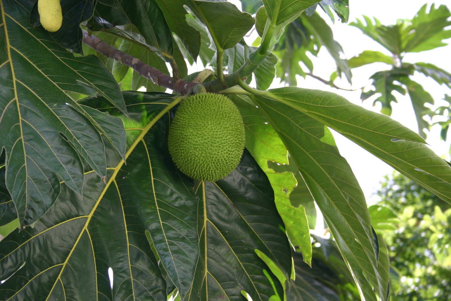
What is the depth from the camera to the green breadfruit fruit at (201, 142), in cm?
92.1
